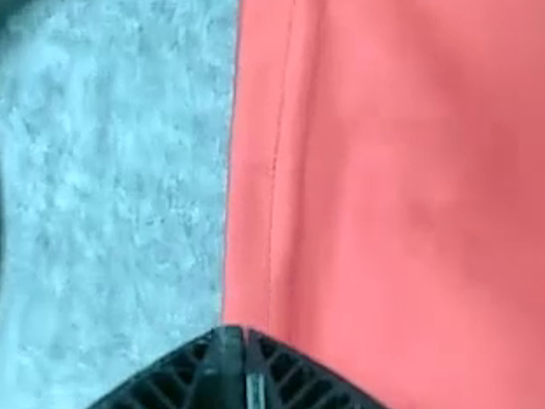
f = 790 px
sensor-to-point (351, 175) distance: 19 cm
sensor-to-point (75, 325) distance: 20 cm
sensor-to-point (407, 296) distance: 19 cm
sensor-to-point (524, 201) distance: 19 cm
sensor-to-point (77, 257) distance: 20 cm
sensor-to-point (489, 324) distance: 19 cm
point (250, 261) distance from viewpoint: 18 cm
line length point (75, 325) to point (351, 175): 8 cm
